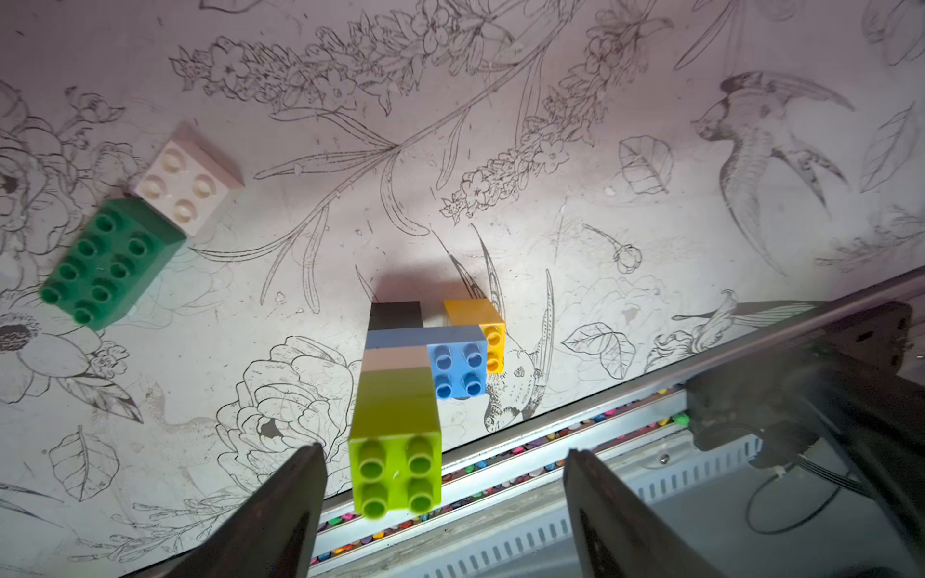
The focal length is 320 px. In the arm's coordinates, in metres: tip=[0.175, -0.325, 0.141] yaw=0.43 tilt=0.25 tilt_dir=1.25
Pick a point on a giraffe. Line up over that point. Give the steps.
Giraffe: pixel (396, 400)
Spot straight below the gripper: (435, 400)
Gap right in the image ≈ -0.015 m
Gap up in the image ≈ 0.000 m
Image right, in the arm's axes = (cos(yaw), sin(yaw)) = (cos(0.43), sin(0.43)) = (0.909, 0.417)
Image up, in the arm's axes = (-sin(yaw), cos(yaw)) = (-0.417, 0.909)
Move = gap right × image right + gap up × image up = -0.015 × (0.909, 0.417) + 0.000 × (-0.417, 0.909) = (-0.014, -0.006) m
Target = tip + move = (0.175, -0.325) + (-0.014, -0.006) = (0.161, -0.331) m
Length of the move = √((-0.014)² + (-0.006)²) = 0.015 m
Lined up before moving (within 0.02 m)? 0.015 < 0.02, so yes
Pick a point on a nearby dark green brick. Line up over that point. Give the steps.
Nearby dark green brick: pixel (107, 261)
Spot straight below the gripper: (435, 400)
Gap right in the image ≈ -0.162 m
Gap up in the image ≈ 0.039 m
Image right, in the arm's axes = (cos(yaw), sin(yaw)) = (cos(0.43), sin(0.43)) = (0.909, 0.417)
Image up, in the arm's axes = (-sin(yaw), cos(yaw)) = (-0.417, 0.909)
Move = gap right × image right + gap up × image up = -0.162 × (0.909, 0.417) + 0.039 × (-0.417, 0.909) = (-0.164, -0.032) m
Target = tip + move = (0.175, -0.325) + (-0.164, -0.032) = (0.011, -0.357) m
Length of the move = √((-0.164)² + (-0.032)²) = 0.167 m
Lined up before moving (within 0.02 m)? 0.167 ≥ 0.02, so no
